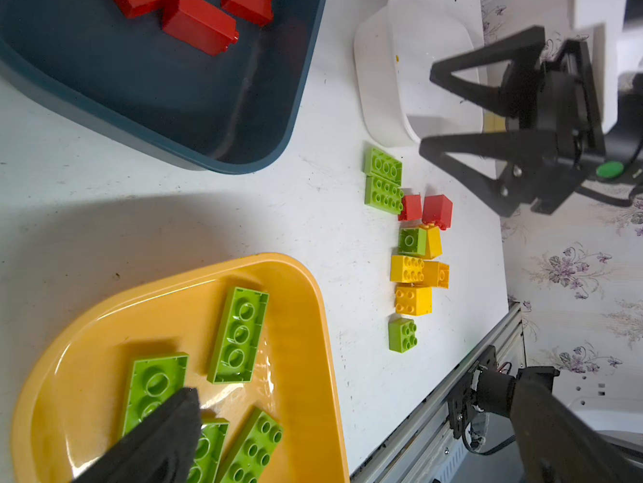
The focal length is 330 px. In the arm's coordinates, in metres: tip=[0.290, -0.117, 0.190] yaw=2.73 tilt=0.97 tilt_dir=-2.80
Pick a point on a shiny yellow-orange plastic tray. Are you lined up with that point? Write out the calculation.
Shiny yellow-orange plastic tray: at (159, 319)
Spot straight below the gripper: (157, 326)
Error right in the picture ~ 0.001 m
Error up in the picture ~ 0.005 m
Picture right, in the arm's axes = (cos(yaw), sin(yaw)) = (cos(2.73), sin(2.73)) = (-0.916, 0.400)
Picture up, in the arm's axes = (-sin(yaw), cos(yaw)) = (-0.400, -0.916)
Move = error right * picture right + error up * picture up = 0.001 * (-0.916, 0.400) + 0.005 * (-0.400, -0.916) = (-0.003, -0.004) m
Goal = tip + move = (0.290, -0.117) + (-0.003, -0.004) = (0.287, -0.121) m
Distance to move = sqrt((-0.003)**2 + (-0.004)**2) = 0.005 m
Lined up (within 0.02 m)? 0.005 < 0.02, so yes
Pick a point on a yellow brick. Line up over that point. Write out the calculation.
Yellow brick: at (413, 298)
Spot straight below the gripper: (157, 326)
Error right in the picture ~ 0.282 m
Error up in the picture ~ -0.002 m
Picture right, in the arm's axes = (cos(yaw), sin(yaw)) = (cos(2.73), sin(2.73)) = (-0.916, 0.400)
Picture up, in the arm's axes = (-sin(yaw), cos(yaw)) = (-0.400, -0.916)
Move = error right * picture right + error up * picture up = 0.282 * (-0.916, 0.400) + (-0.002) * (-0.400, -0.916) = (-0.258, 0.115) m
Goal = tip + move = (0.290, -0.117) + (-0.258, 0.115) = (0.032, -0.002) m
Distance to move = sqrt((-0.258)**2 + 0.115**2) = 0.282 m
Lined up already (within 0.02 m)? 0.282 >= 0.02, so no
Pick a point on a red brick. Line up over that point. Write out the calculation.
Red brick: at (194, 21)
Spot straight below the gripper: (157, 326)
Error right in the picture ~ -0.002 m
Error up in the picture ~ 0.189 m
Picture right, in the arm's axes = (cos(yaw), sin(yaw)) = (cos(2.73), sin(2.73)) = (-0.916, 0.400)
Picture up, in the arm's axes = (-sin(yaw), cos(yaw)) = (-0.400, -0.916)
Move = error right * picture right + error up * picture up = -0.002 * (-0.916, 0.400) + 0.189 * (-0.400, -0.916) = (-0.074, -0.174) m
Goal = tip + move = (0.290, -0.117) + (-0.074, -0.174) = (0.216, -0.291) m
Distance to move = sqrt((-0.074)**2 + (-0.174)**2) = 0.189 m
Lined up already (within 0.02 m)? 0.189 >= 0.02, so no
